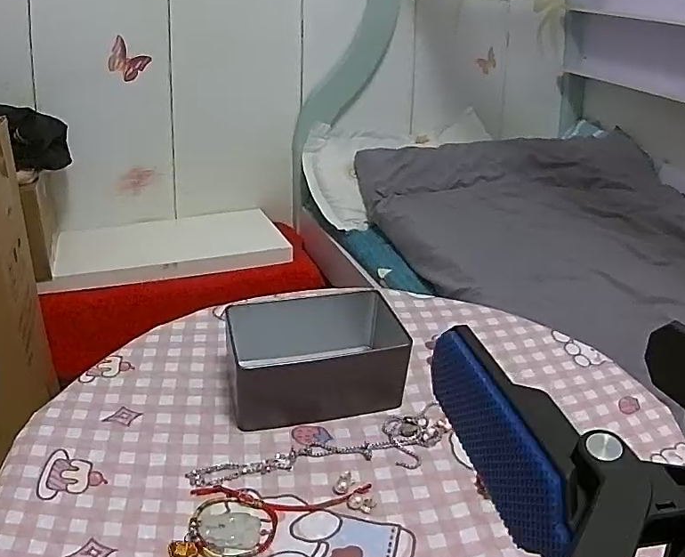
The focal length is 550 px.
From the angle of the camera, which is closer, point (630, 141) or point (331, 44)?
point (331, 44)

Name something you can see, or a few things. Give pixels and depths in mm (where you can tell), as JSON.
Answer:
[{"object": "red-cord pendant", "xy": [229, 528]}, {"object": "grey tin box", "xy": [318, 375], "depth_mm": 425}]

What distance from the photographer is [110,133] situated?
1423 mm

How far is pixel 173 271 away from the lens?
135.8 centimetres

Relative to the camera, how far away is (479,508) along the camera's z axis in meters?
0.372

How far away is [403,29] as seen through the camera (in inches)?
64.37

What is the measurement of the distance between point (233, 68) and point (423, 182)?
63.6 centimetres

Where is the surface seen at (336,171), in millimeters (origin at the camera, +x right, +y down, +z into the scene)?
(-14, -311, 1589)

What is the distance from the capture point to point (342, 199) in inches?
60.58

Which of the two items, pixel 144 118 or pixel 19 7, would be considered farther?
pixel 144 118

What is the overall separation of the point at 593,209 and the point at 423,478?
1.220m

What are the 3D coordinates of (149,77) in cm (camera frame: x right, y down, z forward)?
(-53.3, -55.9, 139.5)

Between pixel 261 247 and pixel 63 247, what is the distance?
558 millimetres

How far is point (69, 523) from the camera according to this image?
0.322 metres

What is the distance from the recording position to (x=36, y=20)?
46.80 inches

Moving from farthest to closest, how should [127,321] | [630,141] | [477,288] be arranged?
[630,141] > [127,321] > [477,288]

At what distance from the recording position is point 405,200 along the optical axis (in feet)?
4.668

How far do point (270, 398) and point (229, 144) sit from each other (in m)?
1.293
